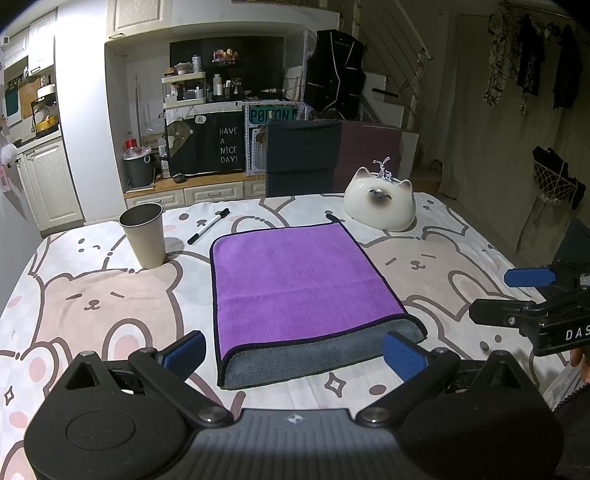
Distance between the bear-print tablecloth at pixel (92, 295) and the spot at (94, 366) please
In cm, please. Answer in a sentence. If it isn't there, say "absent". The distance from the bear-print tablecloth at pixel (92, 295) to the spot at (94, 366) is 44.5 centimetres.
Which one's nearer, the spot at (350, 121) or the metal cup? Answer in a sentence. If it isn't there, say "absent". Comparing the spot at (350, 121) and the metal cup, the smaller distance from the camera belongs to the metal cup.
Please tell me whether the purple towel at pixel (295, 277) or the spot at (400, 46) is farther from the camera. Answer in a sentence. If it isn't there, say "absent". Between the purple towel at pixel (295, 277) and the spot at (400, 46), the one lying at greater depth is the spot at (400, 46).
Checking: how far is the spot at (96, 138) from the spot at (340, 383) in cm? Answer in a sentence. In the real scene, the spot at (96, 138) and the spot at (340, 383) are separated by 221.6 centimetres, point to point.
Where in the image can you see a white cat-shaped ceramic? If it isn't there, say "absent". (379, 206)
